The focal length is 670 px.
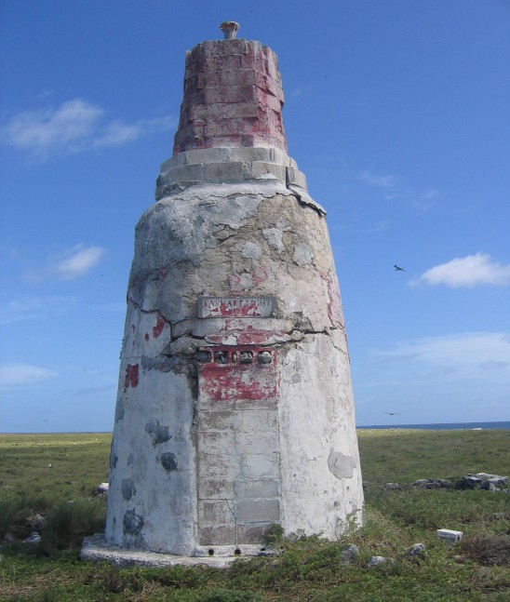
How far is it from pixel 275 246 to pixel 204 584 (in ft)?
10.3

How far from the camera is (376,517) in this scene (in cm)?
689

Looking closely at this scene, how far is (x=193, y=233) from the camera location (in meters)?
6.58

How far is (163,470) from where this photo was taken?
610 cm

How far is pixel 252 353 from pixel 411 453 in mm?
16182

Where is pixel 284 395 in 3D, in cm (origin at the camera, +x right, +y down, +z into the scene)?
(27, 87, 621)

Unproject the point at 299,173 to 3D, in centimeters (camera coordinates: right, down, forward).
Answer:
(47, -137, 724)

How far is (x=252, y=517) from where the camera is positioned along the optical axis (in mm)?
5893

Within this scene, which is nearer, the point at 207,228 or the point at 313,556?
the point at 313,556

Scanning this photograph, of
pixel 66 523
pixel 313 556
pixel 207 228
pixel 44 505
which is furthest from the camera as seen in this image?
pixel 44 505

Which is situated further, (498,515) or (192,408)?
(498,515)

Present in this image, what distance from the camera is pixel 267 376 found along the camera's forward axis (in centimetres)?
619

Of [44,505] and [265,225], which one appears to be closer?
[265,225]

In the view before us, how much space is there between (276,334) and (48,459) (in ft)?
66.8

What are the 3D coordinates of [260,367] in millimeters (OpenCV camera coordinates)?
(47, 616, 6211)

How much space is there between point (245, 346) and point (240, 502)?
1.39 meters

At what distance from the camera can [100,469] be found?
63.2 ft

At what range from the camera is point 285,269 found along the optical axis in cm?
660

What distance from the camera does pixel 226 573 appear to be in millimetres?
5467

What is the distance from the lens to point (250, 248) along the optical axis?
6.54 meters

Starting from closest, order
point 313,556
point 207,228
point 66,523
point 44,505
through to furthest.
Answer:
point 313,556
point 207,228
point 66,523
point 44,505

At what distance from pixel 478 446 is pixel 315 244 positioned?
17.7 metres

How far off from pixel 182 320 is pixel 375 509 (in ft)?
11.0
